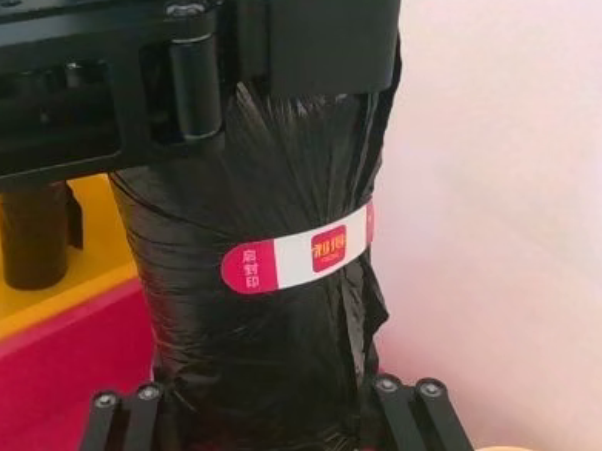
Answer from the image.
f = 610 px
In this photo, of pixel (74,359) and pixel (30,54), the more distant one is pixel (74,359).
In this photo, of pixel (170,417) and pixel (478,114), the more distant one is pixel (478,114).
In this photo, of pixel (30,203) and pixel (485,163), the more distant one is pixel (30,203).
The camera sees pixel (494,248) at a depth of 29.6 cm.
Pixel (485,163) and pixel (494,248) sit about 4.1 cm from each other.
